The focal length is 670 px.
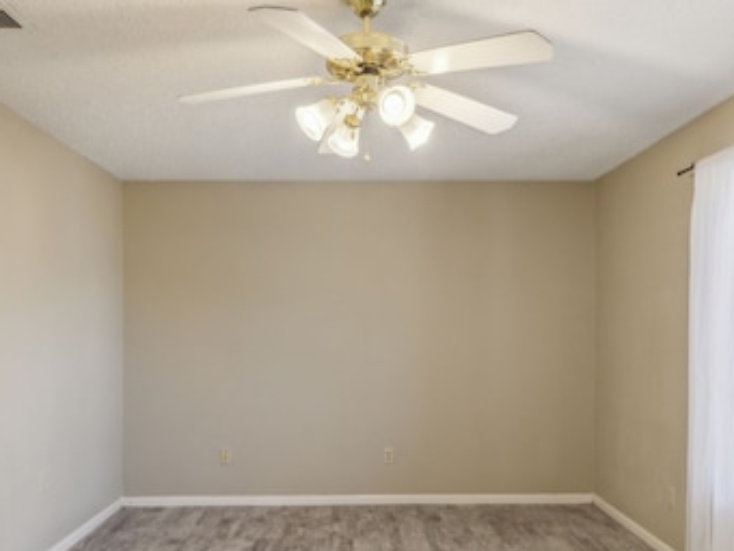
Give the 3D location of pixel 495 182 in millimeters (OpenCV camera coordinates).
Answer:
(1012, -719, 5332)

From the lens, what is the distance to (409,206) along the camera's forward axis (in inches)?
208

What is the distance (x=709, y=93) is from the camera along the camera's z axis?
10.9ft

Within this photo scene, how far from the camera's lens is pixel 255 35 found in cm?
265

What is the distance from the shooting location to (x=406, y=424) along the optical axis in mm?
5166

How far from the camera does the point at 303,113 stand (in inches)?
93.2

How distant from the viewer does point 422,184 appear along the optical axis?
5.33 meters

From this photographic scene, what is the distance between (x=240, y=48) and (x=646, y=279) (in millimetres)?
2959

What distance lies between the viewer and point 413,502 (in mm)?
5080

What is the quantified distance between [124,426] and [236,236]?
1711mm

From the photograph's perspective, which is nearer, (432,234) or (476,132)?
(476,132)

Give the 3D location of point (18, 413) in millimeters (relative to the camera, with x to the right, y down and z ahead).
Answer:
(-1871, 746, 3541)

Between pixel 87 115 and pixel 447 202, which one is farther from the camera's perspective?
pixel 447 202

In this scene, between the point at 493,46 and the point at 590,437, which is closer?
the point at 493,46

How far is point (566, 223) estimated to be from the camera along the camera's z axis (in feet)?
17.4

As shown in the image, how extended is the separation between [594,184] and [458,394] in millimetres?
1965

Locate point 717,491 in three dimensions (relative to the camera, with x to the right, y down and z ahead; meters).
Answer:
(1.60, 0.99, 2.99)

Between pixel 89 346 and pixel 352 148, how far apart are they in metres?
2.86

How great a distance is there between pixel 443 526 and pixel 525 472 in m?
0.96

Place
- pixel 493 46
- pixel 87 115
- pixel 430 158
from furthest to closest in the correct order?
pixel 430 158, pixel 87 115, pixel 493 46

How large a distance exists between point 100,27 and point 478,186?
334 cm

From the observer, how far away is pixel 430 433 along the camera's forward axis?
16.9 feet

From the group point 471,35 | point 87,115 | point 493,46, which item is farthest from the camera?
point 87,115
